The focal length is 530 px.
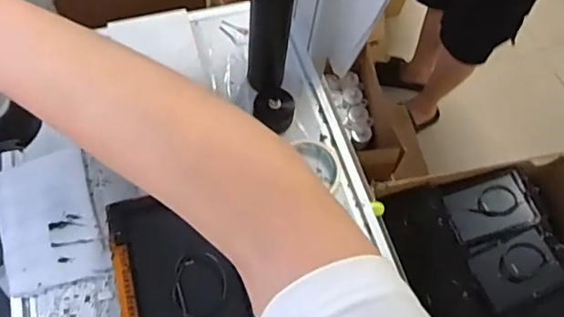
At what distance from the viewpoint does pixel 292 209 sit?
0.259 metres

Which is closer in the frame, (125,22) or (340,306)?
(340,306)

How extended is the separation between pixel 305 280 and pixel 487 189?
100.6cm

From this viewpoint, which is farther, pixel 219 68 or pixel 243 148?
pixel 219 68

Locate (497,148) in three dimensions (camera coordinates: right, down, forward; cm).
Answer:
(92.3, -4.9, 229.2)

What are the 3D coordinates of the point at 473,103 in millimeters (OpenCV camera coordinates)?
(850, -249, 2351)

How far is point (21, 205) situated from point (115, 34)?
10.91 inches

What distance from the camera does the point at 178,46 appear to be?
0.790 metres

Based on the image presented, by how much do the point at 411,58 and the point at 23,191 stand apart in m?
1.556

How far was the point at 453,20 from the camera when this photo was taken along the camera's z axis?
1472 mm

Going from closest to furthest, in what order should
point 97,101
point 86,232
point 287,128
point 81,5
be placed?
1. point 97,101
2. point 86,232
3. point 287,128
4. point 81,5

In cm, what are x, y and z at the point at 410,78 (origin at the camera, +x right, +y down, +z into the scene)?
(47.5, -29.8, 194.7)

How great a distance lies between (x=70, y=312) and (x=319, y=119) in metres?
0.416

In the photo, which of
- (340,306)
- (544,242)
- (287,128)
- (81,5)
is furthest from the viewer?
(81,5)

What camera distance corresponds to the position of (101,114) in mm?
259

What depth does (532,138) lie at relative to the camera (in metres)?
2.185

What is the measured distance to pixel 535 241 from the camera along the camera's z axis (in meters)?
1.075

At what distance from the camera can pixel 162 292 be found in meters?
0.603

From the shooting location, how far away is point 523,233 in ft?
3.566

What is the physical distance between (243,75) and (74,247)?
1.114 ft

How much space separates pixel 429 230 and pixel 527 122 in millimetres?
1337

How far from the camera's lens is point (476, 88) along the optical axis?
234.6 centimetres

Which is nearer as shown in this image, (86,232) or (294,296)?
(294,296)
